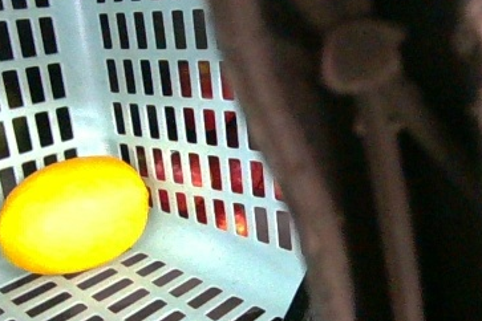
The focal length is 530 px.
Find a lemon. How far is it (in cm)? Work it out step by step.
Location: (72, 215)
Edge pixels: (57, 162), (86, 270)
Span in the image = sqrt((86 - 57)^2 + (270 - 162)^2) = 112 px
Physical span ≈ 6.6 cm
Depth = focal length * physical span / span in the image = 530 * 6.6 / 112 = 31.2 cm
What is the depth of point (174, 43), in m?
0.291
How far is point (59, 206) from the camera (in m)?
0.302
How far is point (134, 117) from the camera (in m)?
0.330
